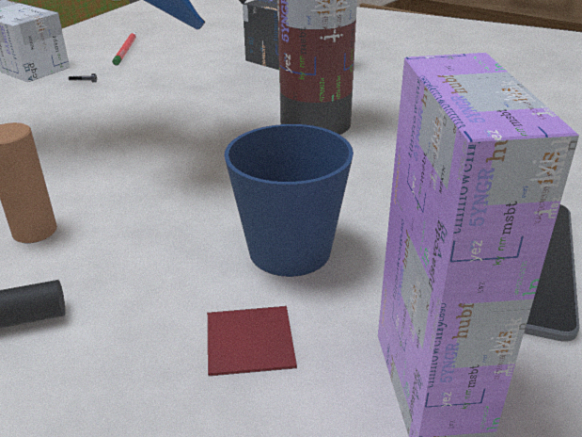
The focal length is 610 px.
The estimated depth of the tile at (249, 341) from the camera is 38.5 centimeters.
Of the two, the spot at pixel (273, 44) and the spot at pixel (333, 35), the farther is the spot at pixel (273, 44).
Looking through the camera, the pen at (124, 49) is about 85.3 centimeters away.
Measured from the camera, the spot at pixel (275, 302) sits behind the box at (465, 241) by 17.7 centimeters.
